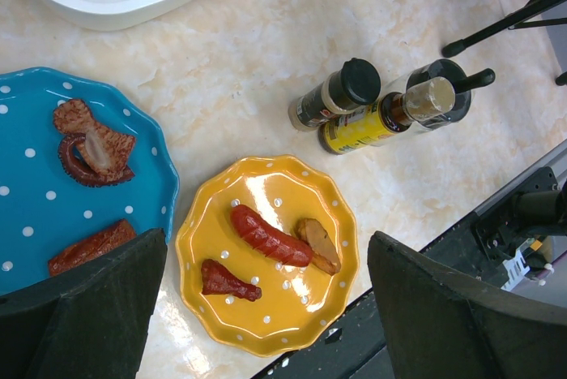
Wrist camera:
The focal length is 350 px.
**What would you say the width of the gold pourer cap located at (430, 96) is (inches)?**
I'd put it at 1.1 in.

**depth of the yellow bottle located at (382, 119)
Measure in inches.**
It's about 12.1 in away.

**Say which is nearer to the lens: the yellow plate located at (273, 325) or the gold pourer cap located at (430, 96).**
The gold pourer cap is in front.

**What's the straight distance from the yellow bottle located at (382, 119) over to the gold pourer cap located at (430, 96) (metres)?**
That's roughly 0.050 m.

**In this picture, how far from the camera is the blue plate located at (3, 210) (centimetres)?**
Around 27.5 cm.

